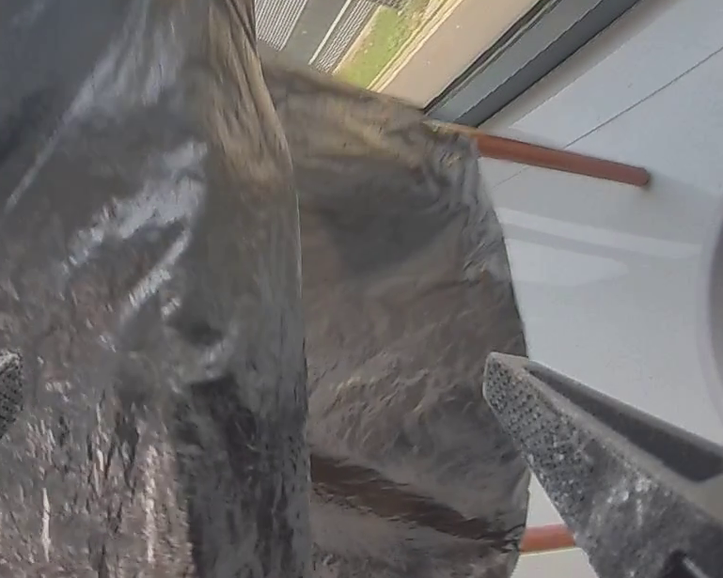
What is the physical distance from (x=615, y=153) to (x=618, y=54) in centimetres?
13.3

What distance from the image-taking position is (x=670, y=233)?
1.768 ft

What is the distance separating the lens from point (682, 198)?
0.518 m

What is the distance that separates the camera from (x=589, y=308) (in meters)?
0.662

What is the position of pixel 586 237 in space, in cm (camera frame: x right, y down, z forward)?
(31.3, -5.7, 67.1)

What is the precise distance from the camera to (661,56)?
1.723ft

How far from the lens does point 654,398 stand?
1.826 ft

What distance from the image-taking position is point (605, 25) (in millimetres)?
583

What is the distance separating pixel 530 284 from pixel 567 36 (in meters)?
0.371

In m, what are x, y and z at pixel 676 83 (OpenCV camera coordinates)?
(0.389, -0.213, 0.511)

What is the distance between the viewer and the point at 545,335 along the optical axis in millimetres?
733

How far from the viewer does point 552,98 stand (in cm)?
71.3

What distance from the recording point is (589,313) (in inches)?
26.02

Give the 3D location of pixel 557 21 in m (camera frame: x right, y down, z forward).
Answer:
(0.296, -0.356, 0.612)
